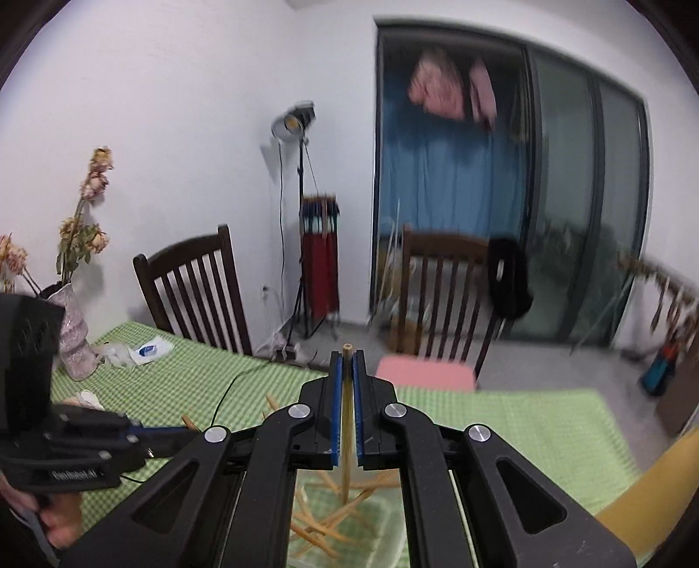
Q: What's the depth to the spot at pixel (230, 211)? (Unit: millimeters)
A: ~1183 millimeters.
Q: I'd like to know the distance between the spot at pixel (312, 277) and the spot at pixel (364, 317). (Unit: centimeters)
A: ~57.8 centimeters.
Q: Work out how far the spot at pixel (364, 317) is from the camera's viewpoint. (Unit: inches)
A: ~77.8 inches.
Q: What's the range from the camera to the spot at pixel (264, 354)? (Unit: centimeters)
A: ~154.6 centimeters.
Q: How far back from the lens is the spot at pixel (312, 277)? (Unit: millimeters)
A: ~1601 millimeters.
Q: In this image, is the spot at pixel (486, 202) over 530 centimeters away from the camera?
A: No.
